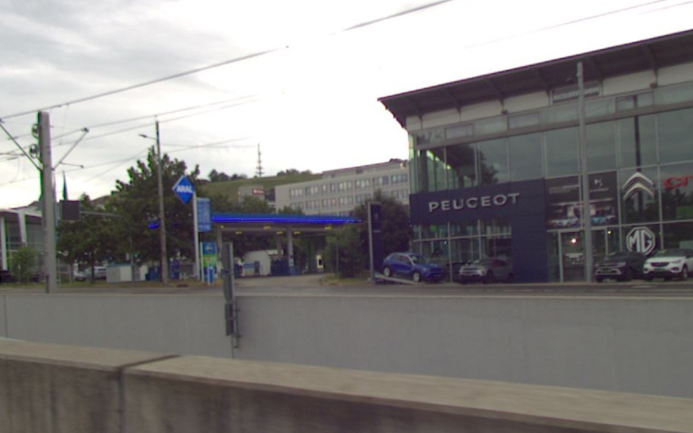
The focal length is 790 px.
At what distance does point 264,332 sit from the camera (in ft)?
52.6

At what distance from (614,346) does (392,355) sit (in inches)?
160

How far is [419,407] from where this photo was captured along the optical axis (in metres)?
13.5

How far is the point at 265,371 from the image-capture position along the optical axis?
15989mm

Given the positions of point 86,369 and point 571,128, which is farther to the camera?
point 571,128

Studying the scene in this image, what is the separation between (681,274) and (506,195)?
13243 mm

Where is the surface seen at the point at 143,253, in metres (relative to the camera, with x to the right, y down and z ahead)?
(-15.44, 2.79, 59.96)

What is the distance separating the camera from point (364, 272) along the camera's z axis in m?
55.0

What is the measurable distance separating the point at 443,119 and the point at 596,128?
1018 cm

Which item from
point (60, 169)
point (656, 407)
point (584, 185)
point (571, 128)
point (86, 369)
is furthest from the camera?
point (571, 128)

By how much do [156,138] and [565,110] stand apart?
30072 millimetres

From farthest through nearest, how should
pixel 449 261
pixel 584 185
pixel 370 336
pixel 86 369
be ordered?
pixel 449 261
pixel 584 185
pixel 86 369
pixel 370 336

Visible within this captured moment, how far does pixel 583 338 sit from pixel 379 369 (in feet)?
12.8

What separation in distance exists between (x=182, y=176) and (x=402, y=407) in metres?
51.6

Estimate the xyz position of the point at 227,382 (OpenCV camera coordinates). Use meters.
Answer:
(-2.55, 3.45, 16.75)

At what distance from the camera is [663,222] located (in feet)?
139

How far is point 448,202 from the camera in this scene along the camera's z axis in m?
50.6

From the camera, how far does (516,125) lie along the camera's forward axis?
1906 inches

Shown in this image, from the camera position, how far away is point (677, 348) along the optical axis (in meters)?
10.7

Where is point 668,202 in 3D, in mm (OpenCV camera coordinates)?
(17208, -662, 42429)

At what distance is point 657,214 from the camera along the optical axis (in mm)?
42339

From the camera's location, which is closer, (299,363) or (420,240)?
(299,363)

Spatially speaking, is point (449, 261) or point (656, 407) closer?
point (656, 407)
